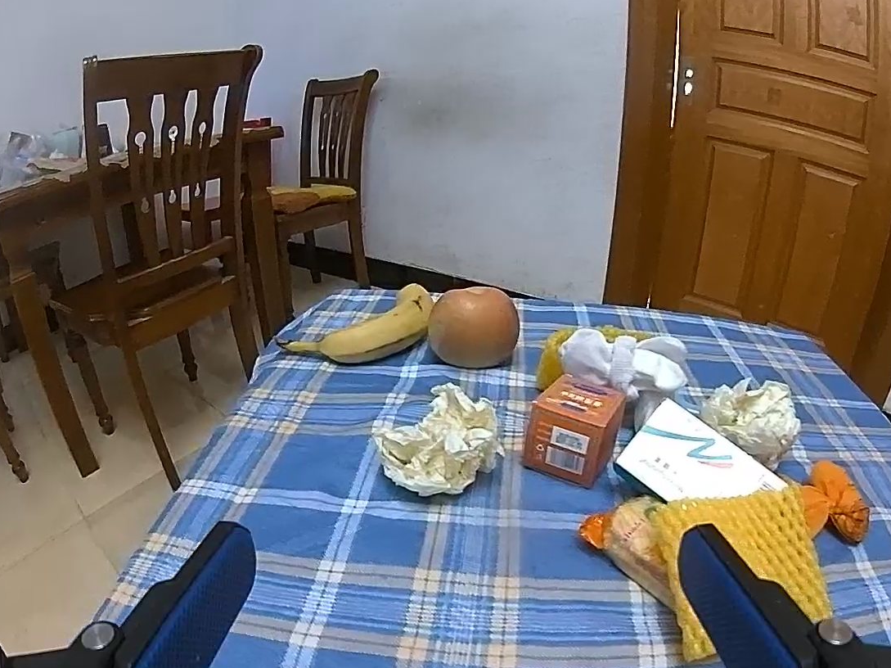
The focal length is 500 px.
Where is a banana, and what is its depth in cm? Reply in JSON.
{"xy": [387, 332], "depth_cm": 39.4}
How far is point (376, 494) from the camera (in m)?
0.273
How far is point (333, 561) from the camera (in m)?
0.228
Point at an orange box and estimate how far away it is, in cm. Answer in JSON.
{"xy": [573, 421], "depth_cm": 26.6}
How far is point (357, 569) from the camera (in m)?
0.225
